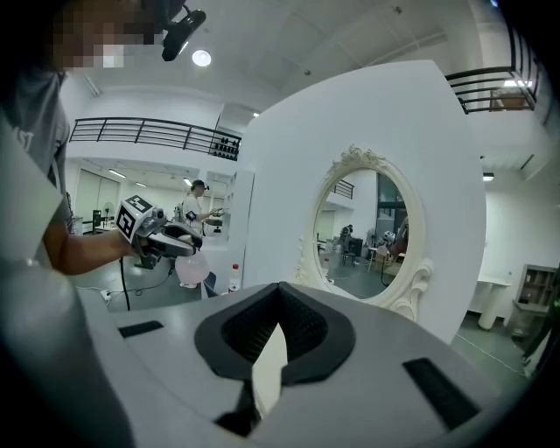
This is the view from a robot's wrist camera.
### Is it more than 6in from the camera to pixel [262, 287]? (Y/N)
N

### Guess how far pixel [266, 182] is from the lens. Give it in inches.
55.1in

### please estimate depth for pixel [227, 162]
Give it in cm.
346.0cm

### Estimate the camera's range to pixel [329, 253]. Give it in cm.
63.4cm

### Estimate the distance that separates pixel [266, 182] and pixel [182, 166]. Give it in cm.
313.5cm

